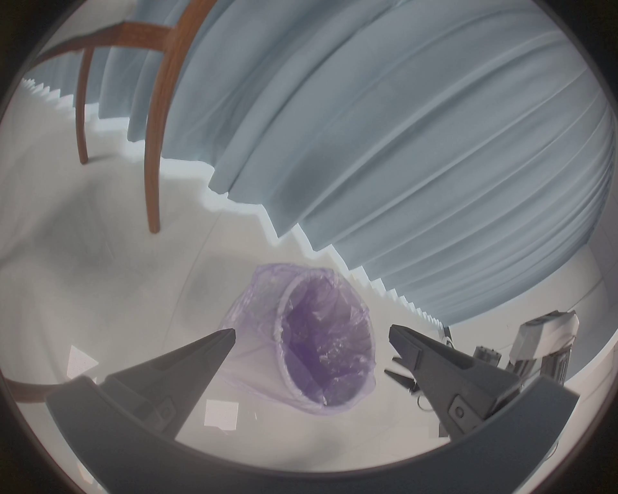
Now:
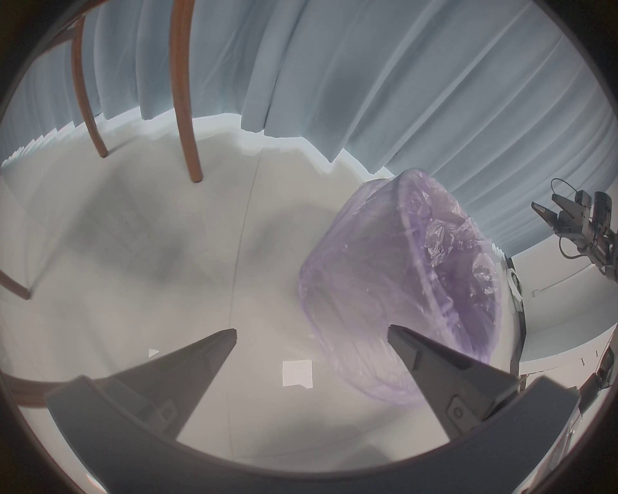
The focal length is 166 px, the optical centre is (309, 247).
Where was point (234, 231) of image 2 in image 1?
[175, 290]
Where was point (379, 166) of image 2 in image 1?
[325, 245]
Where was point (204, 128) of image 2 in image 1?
[178, 171]
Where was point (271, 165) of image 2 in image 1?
[224, 230]
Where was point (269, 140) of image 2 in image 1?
[230, 203]
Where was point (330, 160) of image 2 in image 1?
[279, 235]
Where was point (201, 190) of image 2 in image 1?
[156, 241]
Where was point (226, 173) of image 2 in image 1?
[182, 229]
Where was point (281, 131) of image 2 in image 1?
[243, 197]
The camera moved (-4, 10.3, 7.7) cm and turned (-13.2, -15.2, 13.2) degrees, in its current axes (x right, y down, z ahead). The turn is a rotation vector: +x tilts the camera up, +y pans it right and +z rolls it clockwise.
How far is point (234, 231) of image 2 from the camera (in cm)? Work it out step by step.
Same point in image 1: (175, 290)
Lens distortion: too large to triangulate
Estimated depth: about 30.9 cm
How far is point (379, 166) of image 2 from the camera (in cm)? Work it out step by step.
Same point in image 1: (325, 245)
Lens distortion: too large to triangulate
Estimated depth: about 52.1 cm
